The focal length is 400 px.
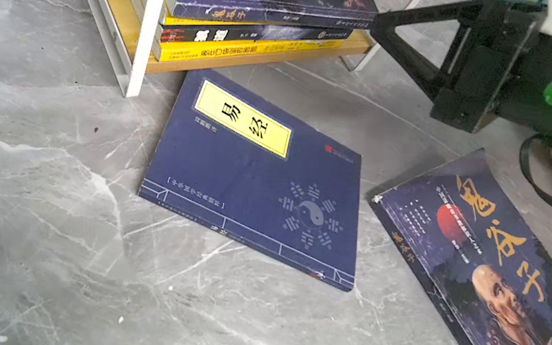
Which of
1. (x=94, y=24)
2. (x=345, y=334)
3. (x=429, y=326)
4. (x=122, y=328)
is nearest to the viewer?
(x=122, y=328)

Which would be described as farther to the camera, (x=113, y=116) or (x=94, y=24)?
(x=94, y=24)

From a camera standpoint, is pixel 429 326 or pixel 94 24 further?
pixel 429 326

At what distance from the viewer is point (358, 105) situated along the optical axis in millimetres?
480

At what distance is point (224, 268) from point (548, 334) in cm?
30.5

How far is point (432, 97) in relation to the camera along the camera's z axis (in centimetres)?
30.6

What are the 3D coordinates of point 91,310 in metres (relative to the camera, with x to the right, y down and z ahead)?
(-0.118, 0.082, 0.235)

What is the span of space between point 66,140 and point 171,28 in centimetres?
11.4

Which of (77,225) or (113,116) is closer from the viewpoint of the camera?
(77,225)

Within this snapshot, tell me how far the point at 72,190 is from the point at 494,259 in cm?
39.0

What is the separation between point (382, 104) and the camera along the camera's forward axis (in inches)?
19.78

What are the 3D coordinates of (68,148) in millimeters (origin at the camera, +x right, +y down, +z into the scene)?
(-158, -18, 278)

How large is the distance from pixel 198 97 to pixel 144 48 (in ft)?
0.232

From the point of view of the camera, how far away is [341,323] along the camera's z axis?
1.074 ft

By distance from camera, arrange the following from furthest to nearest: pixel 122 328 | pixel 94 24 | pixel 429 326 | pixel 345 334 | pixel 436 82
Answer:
pixel 429 326 → pixel 94 24 → pixel 345 334 → pixel 436 82 → pixel 122 328

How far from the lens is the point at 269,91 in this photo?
422 mm

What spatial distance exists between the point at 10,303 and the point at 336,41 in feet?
1.204

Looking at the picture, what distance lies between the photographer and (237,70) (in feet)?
1.359

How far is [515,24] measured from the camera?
0.247 meters

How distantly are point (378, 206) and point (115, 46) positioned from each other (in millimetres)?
280

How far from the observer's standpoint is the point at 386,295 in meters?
0.366

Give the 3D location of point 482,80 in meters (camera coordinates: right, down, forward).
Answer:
(0.114, -0.050, 0.262)

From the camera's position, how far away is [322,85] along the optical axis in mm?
467
